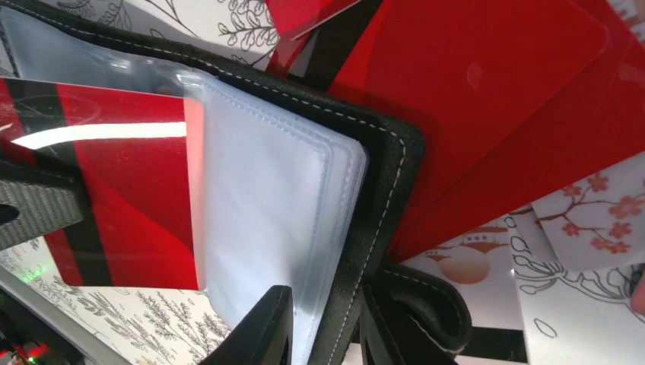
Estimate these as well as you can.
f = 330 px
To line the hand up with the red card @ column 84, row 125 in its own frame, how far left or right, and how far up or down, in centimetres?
Move 7.1 cm left and 4.7 cm up.
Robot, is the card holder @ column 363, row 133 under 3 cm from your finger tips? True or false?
false
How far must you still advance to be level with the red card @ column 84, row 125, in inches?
Close to 0.7 in.
